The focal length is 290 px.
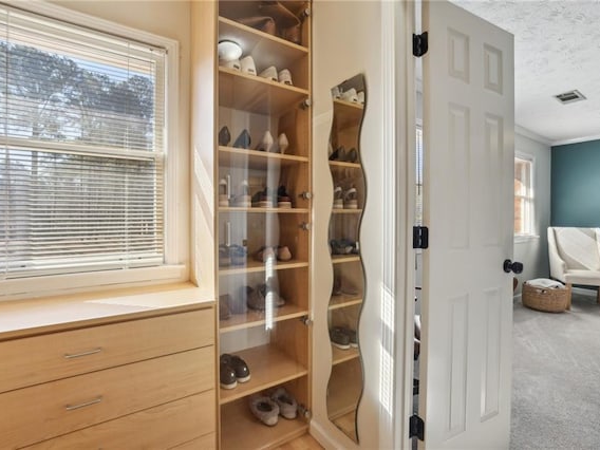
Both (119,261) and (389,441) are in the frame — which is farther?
(119,261)

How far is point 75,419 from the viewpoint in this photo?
105 centimetres

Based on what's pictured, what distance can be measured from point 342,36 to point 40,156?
1.61 metres

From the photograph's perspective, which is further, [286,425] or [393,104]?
[286,425]

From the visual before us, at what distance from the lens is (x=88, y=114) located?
147cm

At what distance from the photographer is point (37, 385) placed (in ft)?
3.23

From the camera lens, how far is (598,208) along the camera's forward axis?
14.8 feet

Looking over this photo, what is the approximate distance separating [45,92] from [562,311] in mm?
5379

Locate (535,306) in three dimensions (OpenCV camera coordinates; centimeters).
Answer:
(302, 105, 373)

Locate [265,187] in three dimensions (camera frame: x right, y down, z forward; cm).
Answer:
(-21, -22, 169)

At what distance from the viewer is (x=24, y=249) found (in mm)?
1349

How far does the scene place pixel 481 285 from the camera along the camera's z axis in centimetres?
139

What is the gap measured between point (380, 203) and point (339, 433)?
1197 mm

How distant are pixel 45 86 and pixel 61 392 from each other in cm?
139

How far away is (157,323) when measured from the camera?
47.1 inches

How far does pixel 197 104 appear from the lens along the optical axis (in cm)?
161

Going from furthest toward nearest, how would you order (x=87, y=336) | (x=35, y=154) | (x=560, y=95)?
(x=560, y=95) > (x=35, y=154) > (x=87, y=336)

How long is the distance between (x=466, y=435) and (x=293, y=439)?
88 centimetres

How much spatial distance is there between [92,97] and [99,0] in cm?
50

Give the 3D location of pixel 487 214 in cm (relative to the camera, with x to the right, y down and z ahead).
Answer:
(91, -5, 141)

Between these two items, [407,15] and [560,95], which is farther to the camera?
[560,95]

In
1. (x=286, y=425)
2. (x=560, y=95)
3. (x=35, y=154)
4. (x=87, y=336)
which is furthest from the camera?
(x=560, y=95)

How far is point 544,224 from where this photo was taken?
4.85 m
